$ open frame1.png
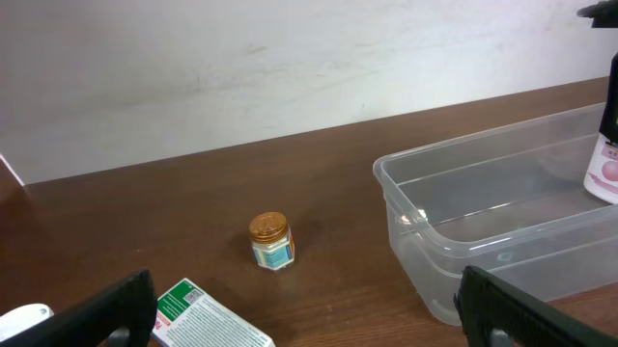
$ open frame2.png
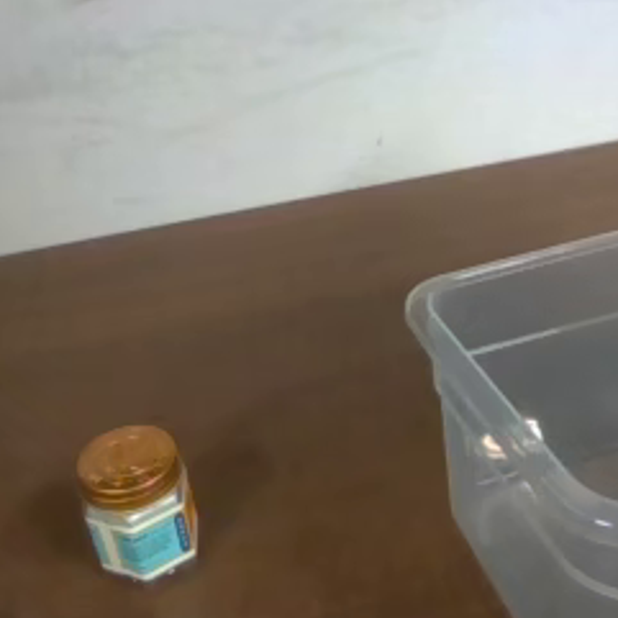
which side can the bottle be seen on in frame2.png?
left
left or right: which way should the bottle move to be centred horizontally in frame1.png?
left
